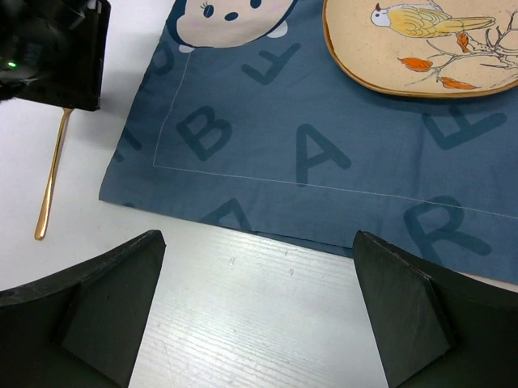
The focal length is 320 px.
Would the bird remain out ahead of the end effector after it moves 10 centimetres forward? (yes/no)
yes
Could you work out how far sideways the hand must move to line up with the bird-painted plate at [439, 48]?
16.1 centimetres right
The gold fork: how far in front of the fingers, along the direction the hand points?
about 10.5 centimetres
How much do the fingers need to go left or right to get in line with the gold fork?
23.0 centimetres left
Quick one: lateral offset from the jaws to the bird?
14.5 centimetres right
